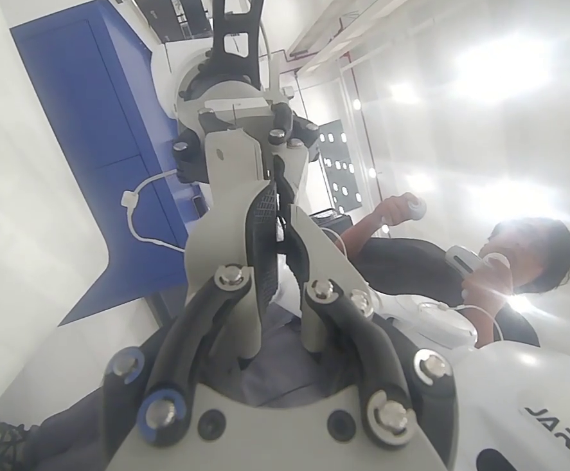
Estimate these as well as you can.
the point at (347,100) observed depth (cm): 735
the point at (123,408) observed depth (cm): 7
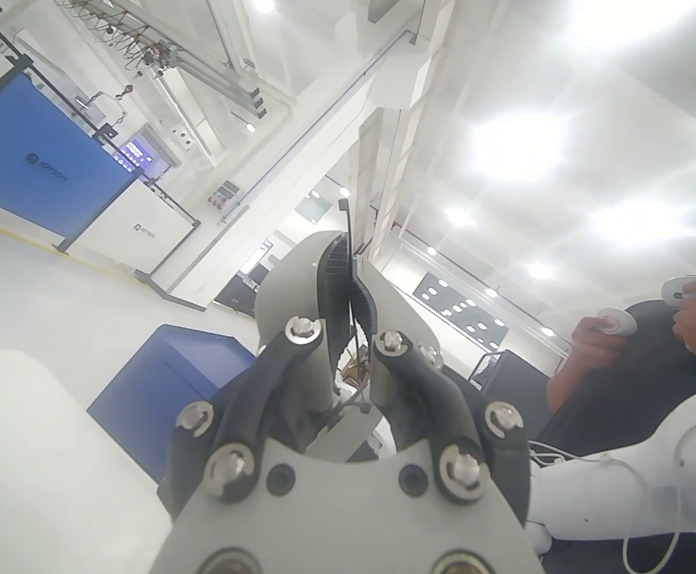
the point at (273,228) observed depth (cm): 522
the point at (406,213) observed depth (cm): 739
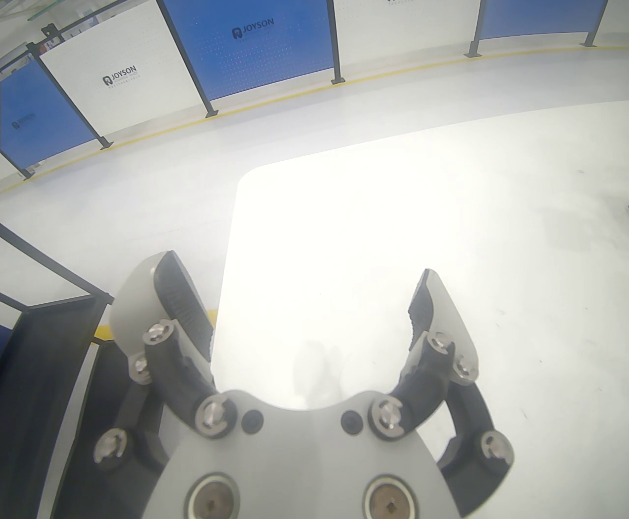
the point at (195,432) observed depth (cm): 6
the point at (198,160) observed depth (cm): 218
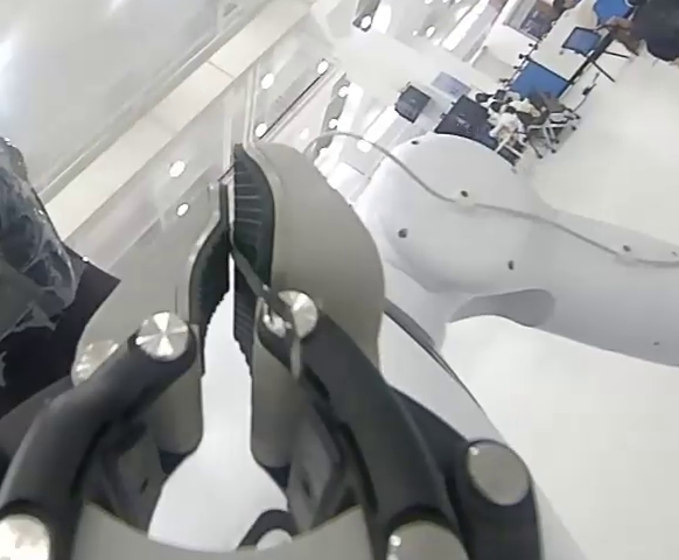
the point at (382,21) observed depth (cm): 570
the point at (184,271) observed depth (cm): 10
